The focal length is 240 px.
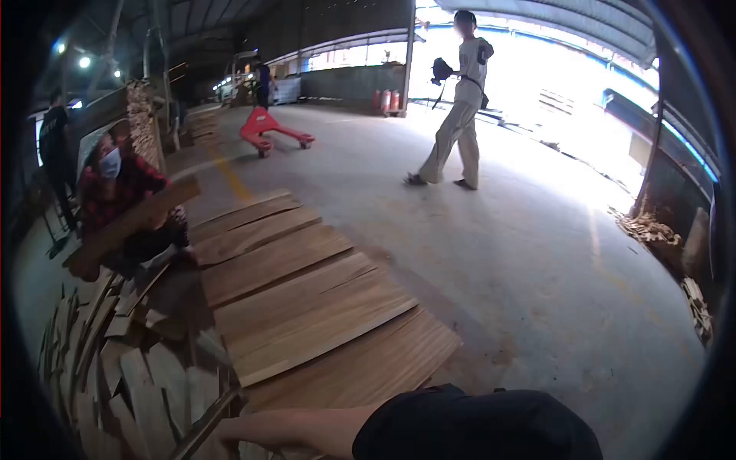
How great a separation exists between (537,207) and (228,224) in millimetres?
2232

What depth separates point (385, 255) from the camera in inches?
47.10

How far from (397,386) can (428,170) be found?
1698mm

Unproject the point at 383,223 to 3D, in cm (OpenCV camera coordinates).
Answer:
(10.0, -6.5, 141.0)

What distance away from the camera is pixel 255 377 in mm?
384

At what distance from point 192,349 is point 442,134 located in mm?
1960

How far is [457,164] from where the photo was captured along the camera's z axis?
192.2 cm

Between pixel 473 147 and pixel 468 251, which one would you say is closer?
pixel 468 251

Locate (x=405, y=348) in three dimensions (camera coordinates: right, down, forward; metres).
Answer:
(0.093, 0.271, 0.513)

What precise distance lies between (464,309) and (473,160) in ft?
4.827

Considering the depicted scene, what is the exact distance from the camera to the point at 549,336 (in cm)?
73.0

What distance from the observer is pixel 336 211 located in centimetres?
145.4

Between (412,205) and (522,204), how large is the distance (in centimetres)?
105.0

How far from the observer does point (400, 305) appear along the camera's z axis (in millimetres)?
608

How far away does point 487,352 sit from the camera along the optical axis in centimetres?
71.5

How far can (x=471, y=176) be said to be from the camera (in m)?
1.931

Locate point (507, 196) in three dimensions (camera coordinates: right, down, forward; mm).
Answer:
(1280, -351, 1848)

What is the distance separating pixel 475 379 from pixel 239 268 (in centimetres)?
83.7

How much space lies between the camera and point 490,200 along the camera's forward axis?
179.4 cm
